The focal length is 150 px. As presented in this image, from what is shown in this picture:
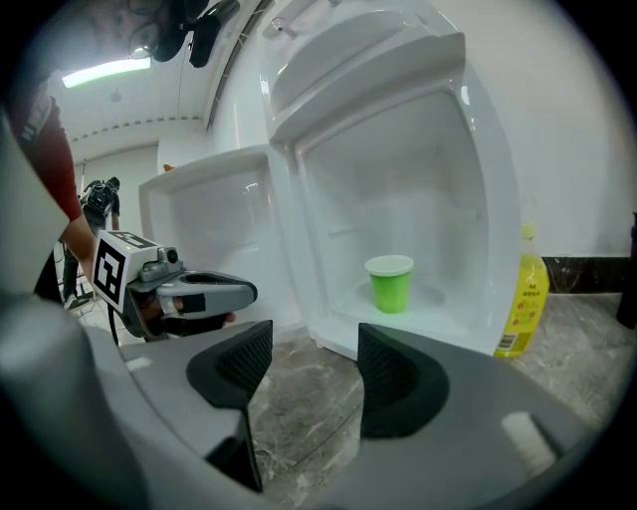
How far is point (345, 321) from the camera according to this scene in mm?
243

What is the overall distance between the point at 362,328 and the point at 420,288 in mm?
241

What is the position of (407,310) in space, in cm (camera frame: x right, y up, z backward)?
(14.3, -9.2, -20.6)

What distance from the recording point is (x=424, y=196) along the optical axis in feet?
0.808

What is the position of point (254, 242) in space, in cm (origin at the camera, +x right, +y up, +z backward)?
(-11.3, 1.7, -26.2)

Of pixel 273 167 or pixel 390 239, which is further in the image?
pixel 390 239

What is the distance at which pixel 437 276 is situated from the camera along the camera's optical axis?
25.9 cm

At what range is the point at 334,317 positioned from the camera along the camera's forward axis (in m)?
0.259

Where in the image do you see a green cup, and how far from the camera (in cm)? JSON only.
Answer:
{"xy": [388, 284], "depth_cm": 19.7}

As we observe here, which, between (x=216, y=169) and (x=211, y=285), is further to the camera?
(x=216, y=169)

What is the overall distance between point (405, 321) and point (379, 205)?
23.9cm

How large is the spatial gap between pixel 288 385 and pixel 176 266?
0.237 meters

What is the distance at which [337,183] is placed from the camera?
0.279 meters

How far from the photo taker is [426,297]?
220 mm

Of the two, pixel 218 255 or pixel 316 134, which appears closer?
pixel 316 134

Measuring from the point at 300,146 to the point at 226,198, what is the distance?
0.160 m

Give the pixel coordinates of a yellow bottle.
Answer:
[524,293]

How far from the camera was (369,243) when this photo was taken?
34.7 cm

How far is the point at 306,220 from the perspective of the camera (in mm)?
250

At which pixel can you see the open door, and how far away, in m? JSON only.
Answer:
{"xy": [214, 234], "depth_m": 0.244}
